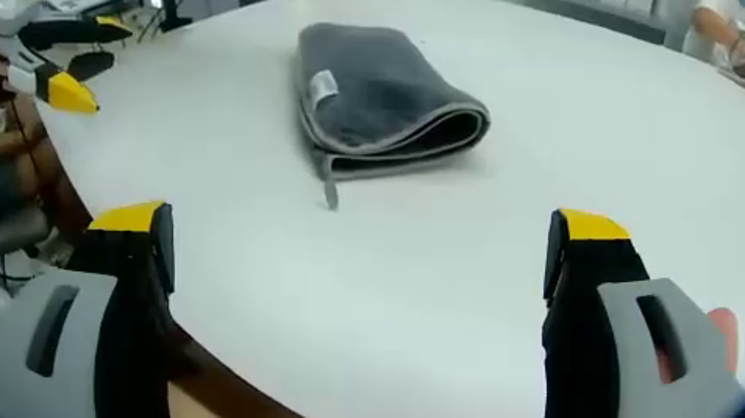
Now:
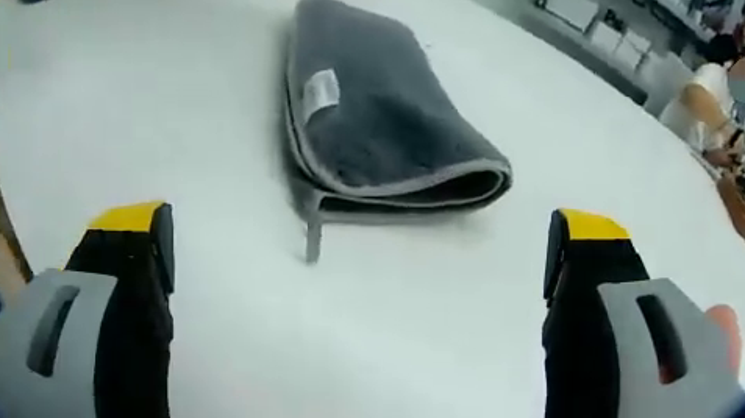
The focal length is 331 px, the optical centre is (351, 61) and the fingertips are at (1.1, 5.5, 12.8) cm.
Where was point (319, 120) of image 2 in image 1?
[323, 107]
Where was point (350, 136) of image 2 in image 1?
[349, 112]
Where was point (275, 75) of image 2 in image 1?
[290, 91]
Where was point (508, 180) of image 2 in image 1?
[486, 118]
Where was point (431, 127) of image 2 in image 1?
[415, 91]
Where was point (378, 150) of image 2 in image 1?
[373, 116]
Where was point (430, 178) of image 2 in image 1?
[415, 126]
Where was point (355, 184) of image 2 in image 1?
[357, 144]
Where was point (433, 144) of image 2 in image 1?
[416, 102]
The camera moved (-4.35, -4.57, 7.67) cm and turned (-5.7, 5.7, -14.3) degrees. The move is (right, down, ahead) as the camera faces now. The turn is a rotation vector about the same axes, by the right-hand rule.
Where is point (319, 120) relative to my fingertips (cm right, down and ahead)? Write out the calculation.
In image 1: (323, 107)
Lens distortion: small
Corrected for the turn = (323, 107) rotated by (5.7, -5.7, 14.3) degrees = (284, 62)
Parallax in y = 62 - 120 = -58 px
Pixels from centre = 62 - 61 = 1 px
Depth = (focal length * move down - pixels from centre * move ahead) / parallax = (331 * (-4.57) - 1 * 7.67) / (-58) = (-1512.67 - 7.67) / (-58) = -1520.34 / (-58) = 26.2 cm
Right of the camera = (x - centre x) * depth / focal length = (319 - 351) * 26.2 / 331 = -2.5 cm
Down from the camera = (y - centre y) * depth / focal length = (120 - 61) * 26.2 / 331 = 4.7 cm
Offset = (right, down, depth) - fingertips = (-2.5, 4.7, 26.2) - (1.1, 5.5, 12.8) = (-3.6, -0.8, 13.4) cm
Between the fingers? no
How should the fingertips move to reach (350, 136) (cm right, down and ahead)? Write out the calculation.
In image 1: (349, 112)
Lens distortion: small
Corrected for the turn = (349, 112) rotated by (5.7, -5.7, 14.3) degrees = (308, 73)
Parallax in y = 73 - 136 = -63 px
Pixels from centre = 73 - 61 = 12 px
Depth = (focal length * move down - pixels from centre * move ahead) / parallax = (331 * (-4.57) - 12 * 7.67) / (-63) = (-1512.67 - 92.04) / (-63) = -1604.71 / (-63) = 25.5 cm
Right of the camera = (x - centre x) * depth / focal length = (350 - 351) * 25.5 / 331 = -0.1 cm
Down from the camera = (y - centre y) * depth / focal length = (136 - 61) * 25.5 / 331 = 5.8 cm
Offset = (right, down, depth) - fingertips = (-0.1, 5.8, 25.5) - (1.1, 5.5, 12.8) = (-1.2, 0.3, 12.7) cm
Between the fingers? no
